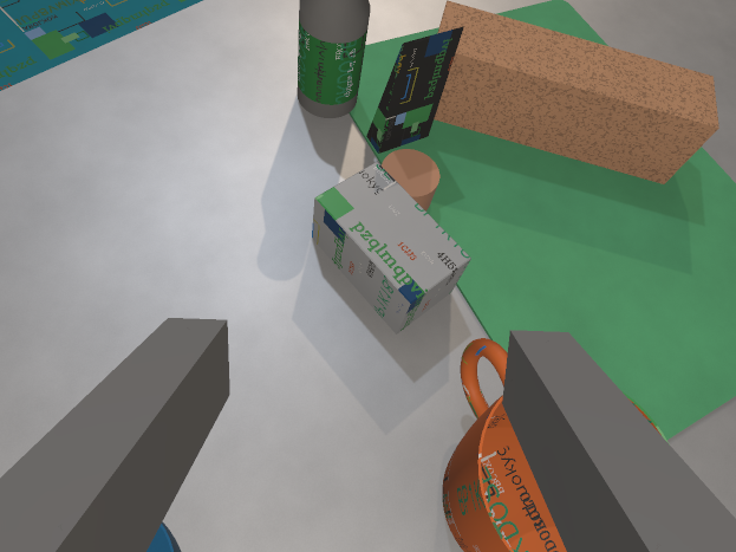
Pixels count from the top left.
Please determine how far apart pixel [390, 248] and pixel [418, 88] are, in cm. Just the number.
12.9
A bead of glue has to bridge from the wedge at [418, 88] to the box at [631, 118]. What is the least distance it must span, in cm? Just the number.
0.5
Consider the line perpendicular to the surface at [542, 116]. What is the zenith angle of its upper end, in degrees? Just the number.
90
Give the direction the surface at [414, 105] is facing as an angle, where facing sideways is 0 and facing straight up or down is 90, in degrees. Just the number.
0
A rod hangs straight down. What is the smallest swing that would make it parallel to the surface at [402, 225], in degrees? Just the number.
90
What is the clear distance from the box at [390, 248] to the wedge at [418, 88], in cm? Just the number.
4.7
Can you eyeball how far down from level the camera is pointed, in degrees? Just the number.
61
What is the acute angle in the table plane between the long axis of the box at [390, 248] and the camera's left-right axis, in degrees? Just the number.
50
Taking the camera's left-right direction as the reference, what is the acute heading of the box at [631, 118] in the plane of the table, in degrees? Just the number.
14
